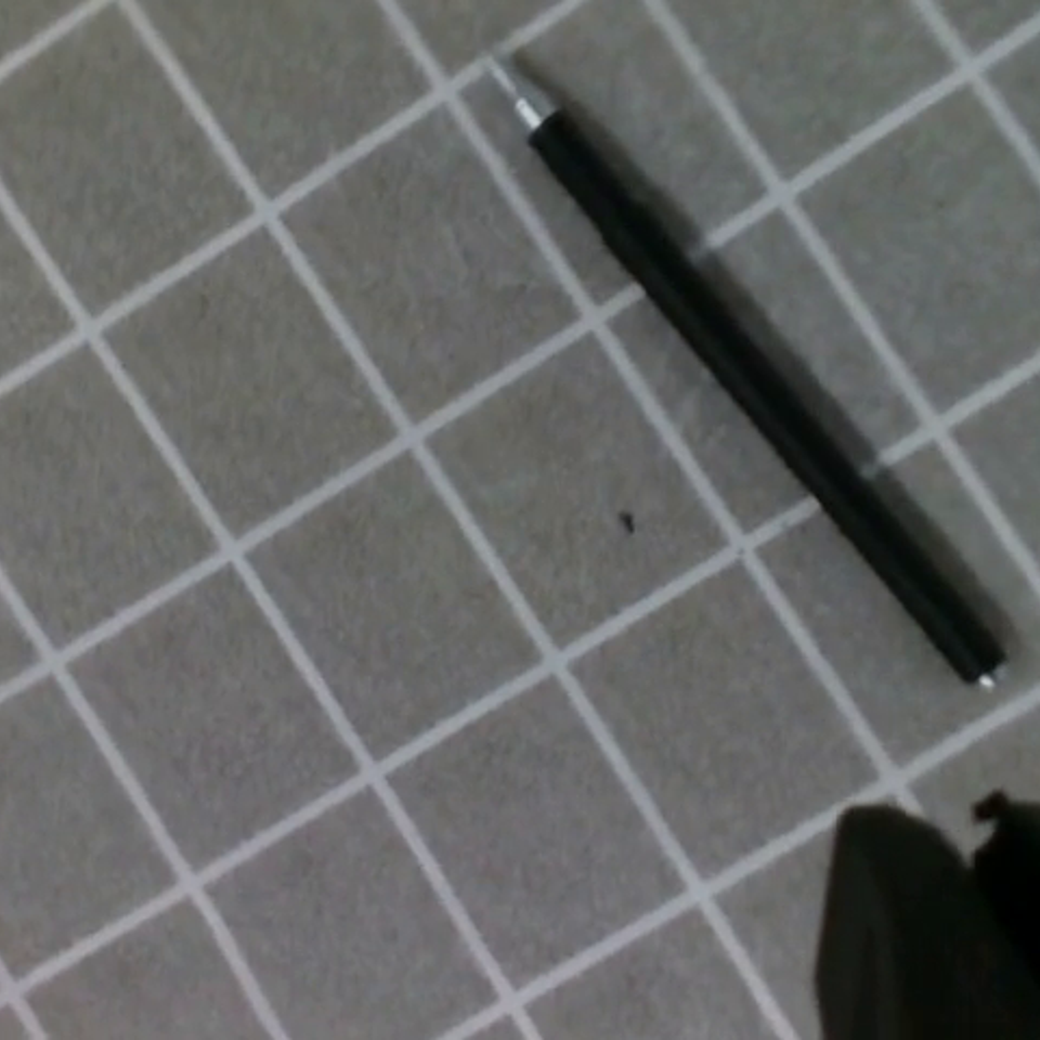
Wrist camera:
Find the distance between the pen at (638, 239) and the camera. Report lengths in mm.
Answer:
251 mm.
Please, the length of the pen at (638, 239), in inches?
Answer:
5.9 in.
